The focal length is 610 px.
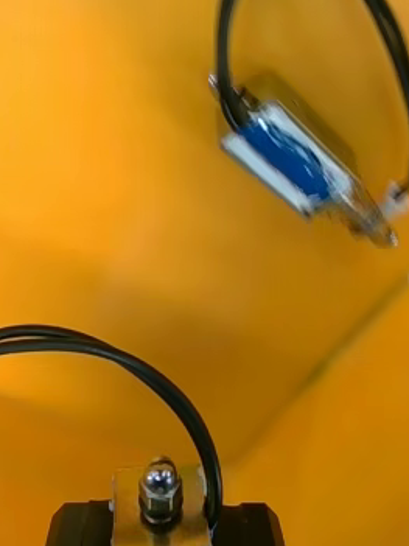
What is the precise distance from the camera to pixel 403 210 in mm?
157

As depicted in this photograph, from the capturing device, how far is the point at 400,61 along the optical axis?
0.362 ft

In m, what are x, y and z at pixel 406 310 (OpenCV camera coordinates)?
(0.055, 0.010, 0.171)

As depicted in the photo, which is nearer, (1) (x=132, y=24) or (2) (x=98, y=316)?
(1) (x=132, y=24)

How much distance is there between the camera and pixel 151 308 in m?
0.167

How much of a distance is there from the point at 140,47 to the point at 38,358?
9.3cm

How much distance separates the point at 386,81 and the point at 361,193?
0.99 inches

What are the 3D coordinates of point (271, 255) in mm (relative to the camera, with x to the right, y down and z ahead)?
(17, -5, 161)

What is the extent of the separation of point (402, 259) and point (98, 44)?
9.6cm

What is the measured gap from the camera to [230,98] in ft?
0.381

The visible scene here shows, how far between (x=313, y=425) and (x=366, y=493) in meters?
0.030

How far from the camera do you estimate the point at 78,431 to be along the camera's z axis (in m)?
0.190

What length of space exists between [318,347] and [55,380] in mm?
77

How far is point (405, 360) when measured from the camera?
165 millimetres

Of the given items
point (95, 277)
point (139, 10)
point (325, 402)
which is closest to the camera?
point (139, 10)

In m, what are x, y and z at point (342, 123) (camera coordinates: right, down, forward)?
(0.032, -0.034, 0.139)

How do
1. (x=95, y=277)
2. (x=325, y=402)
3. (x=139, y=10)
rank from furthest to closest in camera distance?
(x=325, y=402) > (x=95, y=277) > (x=139, y=10)

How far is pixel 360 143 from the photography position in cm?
14.3

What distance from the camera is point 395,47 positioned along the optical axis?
0.356ft

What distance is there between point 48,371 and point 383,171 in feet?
0.349

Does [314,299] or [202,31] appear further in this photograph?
[314,299]

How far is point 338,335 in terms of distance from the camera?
0.180 meters
